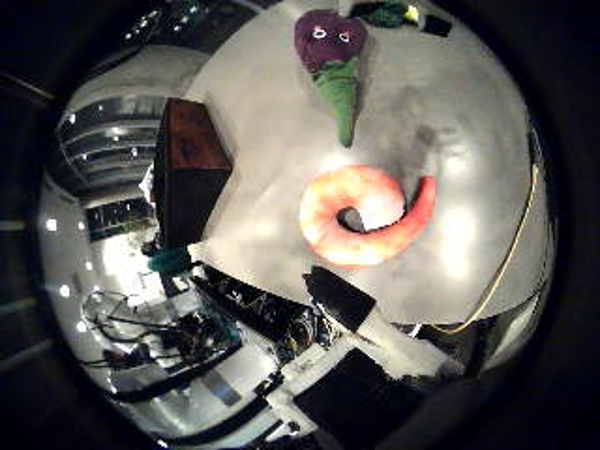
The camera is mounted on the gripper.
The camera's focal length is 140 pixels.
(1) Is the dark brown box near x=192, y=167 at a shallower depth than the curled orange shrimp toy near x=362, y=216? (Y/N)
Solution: N
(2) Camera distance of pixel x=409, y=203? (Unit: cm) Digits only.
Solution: 13.0
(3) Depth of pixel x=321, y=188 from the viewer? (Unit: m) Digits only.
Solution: 0.144
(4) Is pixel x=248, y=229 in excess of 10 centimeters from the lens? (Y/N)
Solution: Y
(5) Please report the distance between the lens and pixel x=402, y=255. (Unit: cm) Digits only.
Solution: 14.2
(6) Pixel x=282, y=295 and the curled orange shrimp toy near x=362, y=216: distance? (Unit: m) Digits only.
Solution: 0.226
